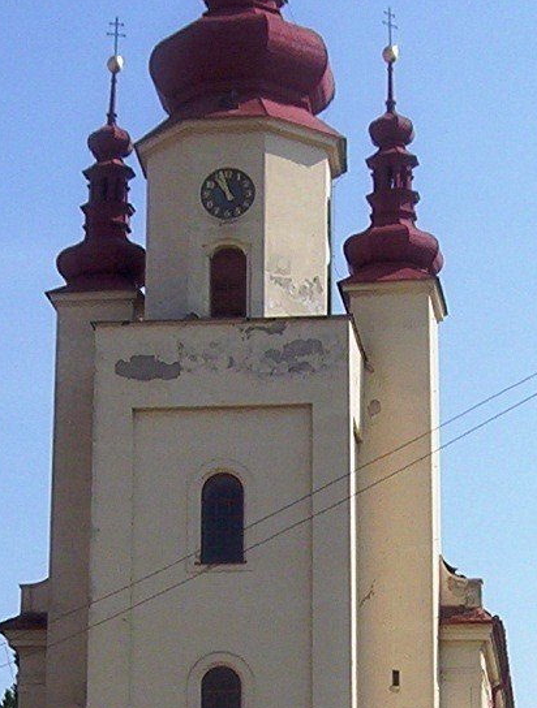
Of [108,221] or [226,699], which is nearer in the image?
[226,699]

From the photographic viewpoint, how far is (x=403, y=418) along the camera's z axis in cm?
4490

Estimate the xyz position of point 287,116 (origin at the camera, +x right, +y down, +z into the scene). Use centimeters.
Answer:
(39, -489, 4291)

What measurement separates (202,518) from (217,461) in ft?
3.84

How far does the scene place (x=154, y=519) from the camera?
40175 mm

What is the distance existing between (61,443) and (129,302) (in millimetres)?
3575

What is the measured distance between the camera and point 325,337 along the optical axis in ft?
134

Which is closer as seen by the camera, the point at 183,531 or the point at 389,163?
the point at 183,531

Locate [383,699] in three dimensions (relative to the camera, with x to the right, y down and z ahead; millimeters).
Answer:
(2363, 7088, 41853)

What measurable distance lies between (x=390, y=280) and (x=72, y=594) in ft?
33.1

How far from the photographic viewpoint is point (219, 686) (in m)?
39.2

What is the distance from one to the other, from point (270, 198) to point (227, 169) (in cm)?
107

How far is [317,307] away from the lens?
1666 inches

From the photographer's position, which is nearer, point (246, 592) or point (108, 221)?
point (246, 592)

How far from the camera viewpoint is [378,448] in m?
44.5

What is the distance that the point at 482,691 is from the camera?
44049mm

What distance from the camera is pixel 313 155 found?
43.3 meters

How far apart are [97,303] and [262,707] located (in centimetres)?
1131

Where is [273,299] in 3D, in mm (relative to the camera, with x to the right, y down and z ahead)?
(93, -1088, 41774)

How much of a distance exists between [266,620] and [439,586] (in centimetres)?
615

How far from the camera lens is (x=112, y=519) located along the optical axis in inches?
1581
